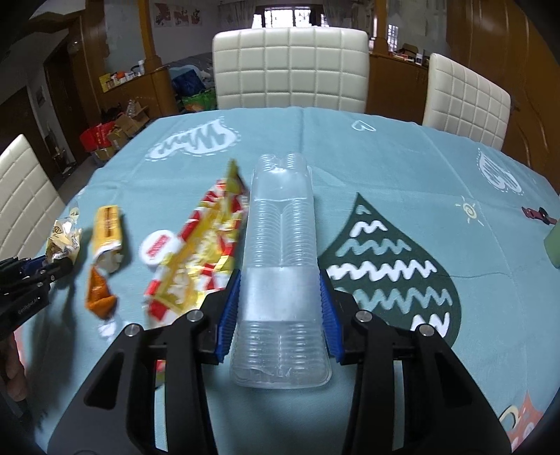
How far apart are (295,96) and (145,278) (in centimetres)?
51.6

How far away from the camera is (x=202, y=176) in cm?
24.7

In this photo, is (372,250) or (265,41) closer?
(372,250)

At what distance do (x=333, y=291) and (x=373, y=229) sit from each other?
112 mm

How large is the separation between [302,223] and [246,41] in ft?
1.743

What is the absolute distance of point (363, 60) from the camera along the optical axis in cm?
37.5

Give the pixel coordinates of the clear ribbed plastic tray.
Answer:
[280, 280]

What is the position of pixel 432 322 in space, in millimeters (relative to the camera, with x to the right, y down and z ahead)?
(116, 75, 121)

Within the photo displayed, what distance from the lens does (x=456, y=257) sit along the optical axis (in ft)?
0.510

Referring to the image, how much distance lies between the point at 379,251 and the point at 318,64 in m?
0.476

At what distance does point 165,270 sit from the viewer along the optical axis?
5.25 inches

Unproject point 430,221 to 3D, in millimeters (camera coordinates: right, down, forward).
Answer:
(158, -4, 187)

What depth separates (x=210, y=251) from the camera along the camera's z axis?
164 mm

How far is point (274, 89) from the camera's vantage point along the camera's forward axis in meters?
0.471

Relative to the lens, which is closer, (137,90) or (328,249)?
(328,249)

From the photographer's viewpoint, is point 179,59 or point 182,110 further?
point 179,59

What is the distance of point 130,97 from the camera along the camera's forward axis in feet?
5.063

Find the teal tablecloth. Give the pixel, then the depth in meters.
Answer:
[402, 168], 0.249 meters

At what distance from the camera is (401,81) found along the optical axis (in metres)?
1.237
